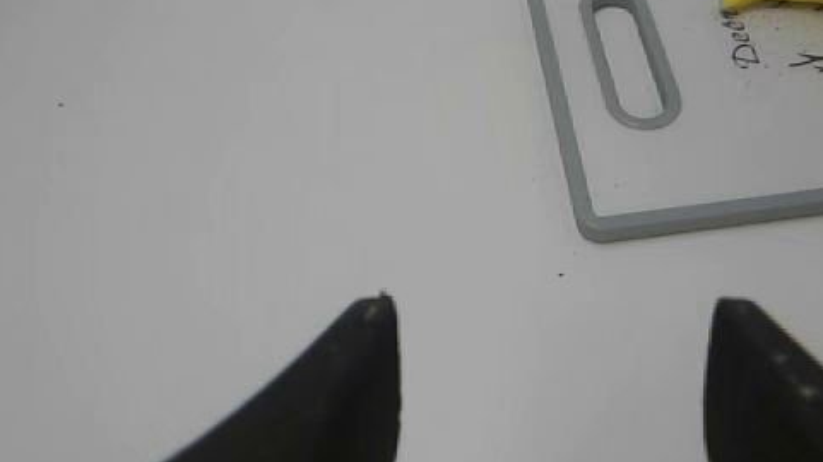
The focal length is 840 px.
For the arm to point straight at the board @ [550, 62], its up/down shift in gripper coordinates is 1.9 inches down.
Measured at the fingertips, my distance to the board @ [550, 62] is 13.6 inches.
